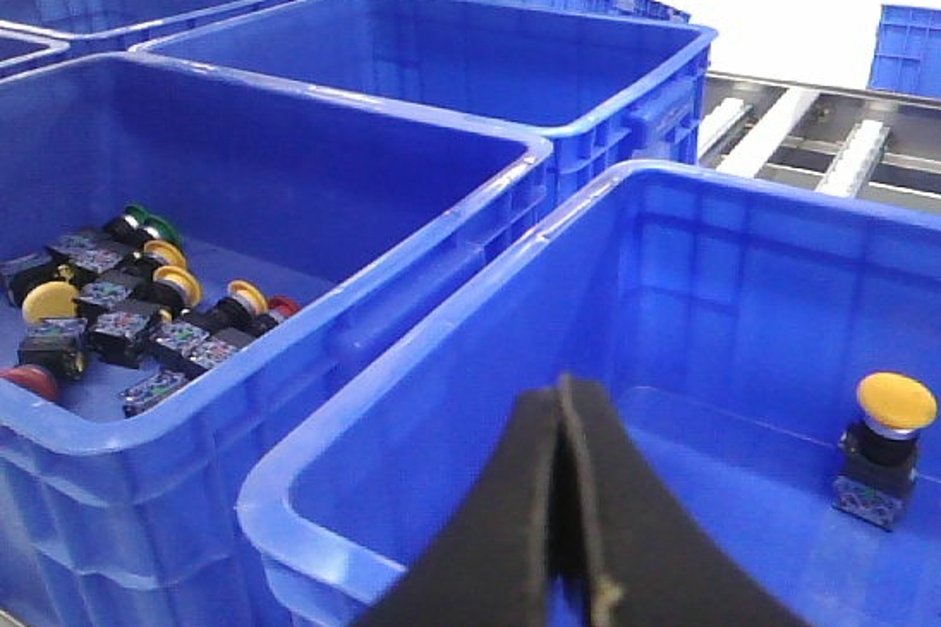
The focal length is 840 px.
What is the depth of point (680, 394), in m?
0.548
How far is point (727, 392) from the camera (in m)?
0.532
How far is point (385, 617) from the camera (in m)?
0.066
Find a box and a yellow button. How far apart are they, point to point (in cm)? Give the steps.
Box: at (730, 306), depth ≈ 50.5 cm
Yellow button: at (898, 401), depth ≈ 43.3 cm
Difference across the image ≈ 8.0 cm
Depth difference = 50.5 - 43.3 = 7.2 cm
Straight-line distance = √(difference across the image² + depth difference²) = √(8.0² + 7.2²) = 10.8 cm
